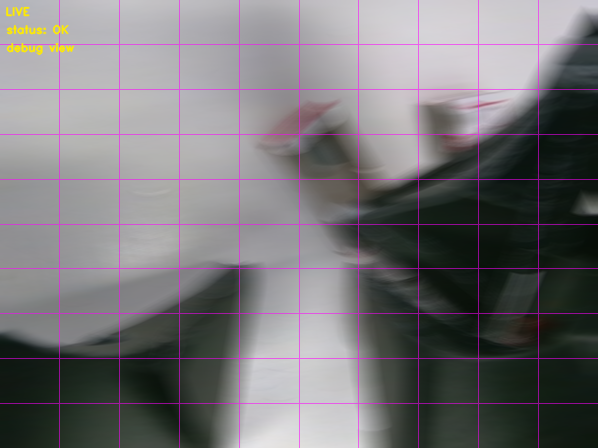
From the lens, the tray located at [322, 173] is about 0.19 m away.
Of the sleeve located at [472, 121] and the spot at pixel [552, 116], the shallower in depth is the spot at pixel [552, 116].
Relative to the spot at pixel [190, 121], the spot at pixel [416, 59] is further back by 0.08 m.
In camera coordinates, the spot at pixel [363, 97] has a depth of 0.21 m.
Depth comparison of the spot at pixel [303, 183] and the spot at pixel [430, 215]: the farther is the spot at pixel [303, 183].
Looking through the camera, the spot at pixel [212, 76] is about 0.16 m away.
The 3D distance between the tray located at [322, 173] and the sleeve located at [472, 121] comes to 0.12 m.
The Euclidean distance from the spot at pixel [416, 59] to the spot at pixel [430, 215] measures 0.15 m.
